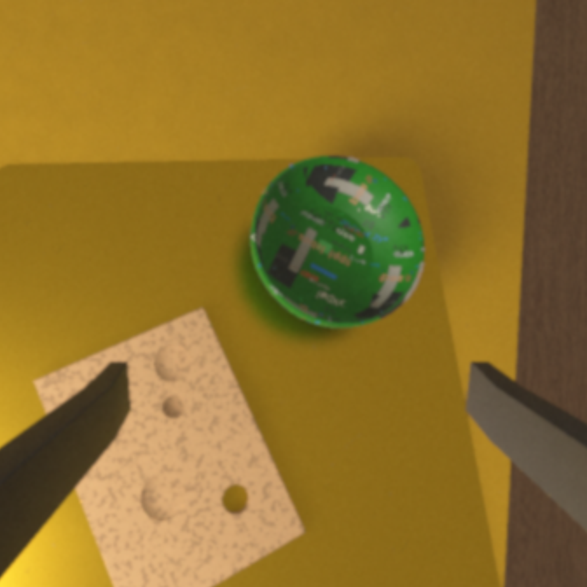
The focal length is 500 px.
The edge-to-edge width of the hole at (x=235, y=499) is 0.9 inches.
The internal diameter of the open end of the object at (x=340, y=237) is 5.7 inches.
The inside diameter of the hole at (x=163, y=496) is 1.3 inches.
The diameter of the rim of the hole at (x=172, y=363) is 1.2 inches.
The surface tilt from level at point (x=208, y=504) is 0°.
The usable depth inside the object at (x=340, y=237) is 1.8 inches.
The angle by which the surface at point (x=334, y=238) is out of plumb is 90°.
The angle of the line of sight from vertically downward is 18°.
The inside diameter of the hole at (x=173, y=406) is 0.7 inches.
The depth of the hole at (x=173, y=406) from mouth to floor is 0.2 inches.
